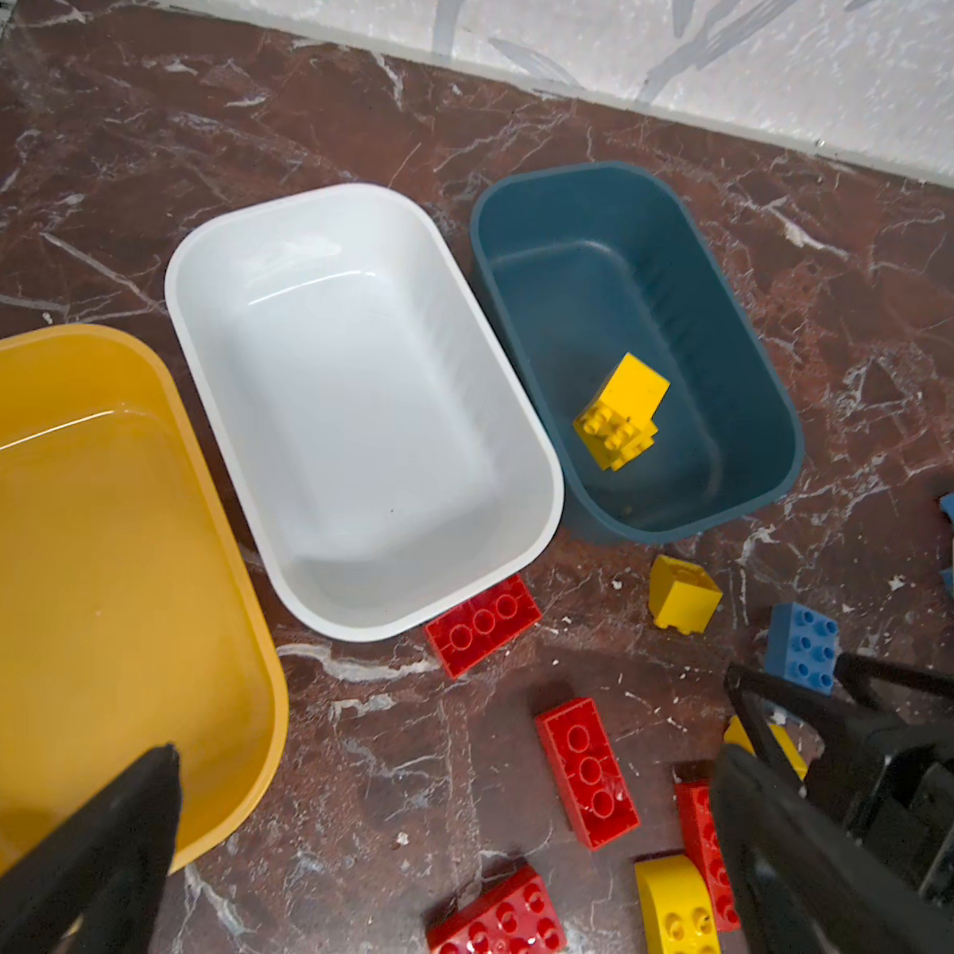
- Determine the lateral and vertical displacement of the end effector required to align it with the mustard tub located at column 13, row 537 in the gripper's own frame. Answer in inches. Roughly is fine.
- 9 inches left; 3 inches down.
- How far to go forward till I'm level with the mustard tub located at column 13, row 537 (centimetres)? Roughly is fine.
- 19 centimetres.
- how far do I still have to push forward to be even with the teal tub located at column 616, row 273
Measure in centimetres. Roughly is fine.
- 39 centimetres.
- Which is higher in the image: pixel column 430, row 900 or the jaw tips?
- The jaw tips are higher in the image.
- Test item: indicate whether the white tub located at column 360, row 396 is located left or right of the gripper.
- Left.
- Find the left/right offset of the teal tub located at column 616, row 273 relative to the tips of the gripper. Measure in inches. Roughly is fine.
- 6 inches right.
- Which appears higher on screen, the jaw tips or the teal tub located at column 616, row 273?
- In the image, the teal tub located at column 616, row 273 appears higher than the jaw tips.
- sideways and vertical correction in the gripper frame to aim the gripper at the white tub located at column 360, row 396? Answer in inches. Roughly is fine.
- 2 inches left; 1 inch down.
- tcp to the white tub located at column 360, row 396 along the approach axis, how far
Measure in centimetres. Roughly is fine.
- 28 centimetres.
